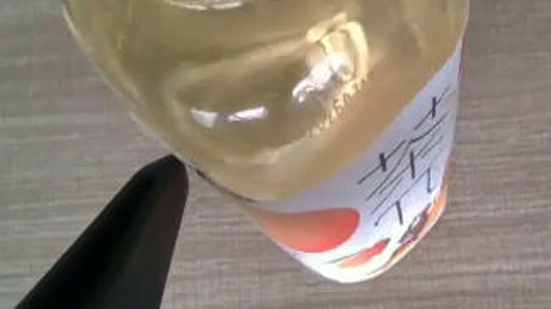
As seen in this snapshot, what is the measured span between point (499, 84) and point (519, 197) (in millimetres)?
50

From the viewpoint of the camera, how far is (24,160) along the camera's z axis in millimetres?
265

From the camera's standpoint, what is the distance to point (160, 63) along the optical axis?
85 mm

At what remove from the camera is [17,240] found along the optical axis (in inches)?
10.02

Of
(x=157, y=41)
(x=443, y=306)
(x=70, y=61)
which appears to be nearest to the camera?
(x=157, y=41)

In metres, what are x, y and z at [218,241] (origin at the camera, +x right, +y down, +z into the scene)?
(-0.023, 0.036, 0.234)

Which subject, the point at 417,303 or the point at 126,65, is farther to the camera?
the point at 417,303

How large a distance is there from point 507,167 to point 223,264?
4.83 inches

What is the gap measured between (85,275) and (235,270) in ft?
0.470

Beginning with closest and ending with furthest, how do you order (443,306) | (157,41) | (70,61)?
(157,41) → (443,306) → (70,61)

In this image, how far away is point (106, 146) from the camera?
25.8 cm

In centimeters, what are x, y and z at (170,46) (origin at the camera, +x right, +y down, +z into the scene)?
(-1.4, -1.5, 8.3)

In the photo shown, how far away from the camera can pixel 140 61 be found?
8.7cm

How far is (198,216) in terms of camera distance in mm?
239

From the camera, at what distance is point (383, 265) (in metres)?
0.190

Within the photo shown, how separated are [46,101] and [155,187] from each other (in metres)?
0.183

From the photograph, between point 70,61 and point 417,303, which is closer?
point 417,303

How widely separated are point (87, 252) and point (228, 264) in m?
0.140

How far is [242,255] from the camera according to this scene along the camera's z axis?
0.230 metres

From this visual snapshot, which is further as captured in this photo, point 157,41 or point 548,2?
point 548,2

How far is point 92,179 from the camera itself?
0.255 m

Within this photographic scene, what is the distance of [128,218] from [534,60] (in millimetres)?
192

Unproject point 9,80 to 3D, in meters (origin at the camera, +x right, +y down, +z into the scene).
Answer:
(-0.121, -0.033, 0.280)
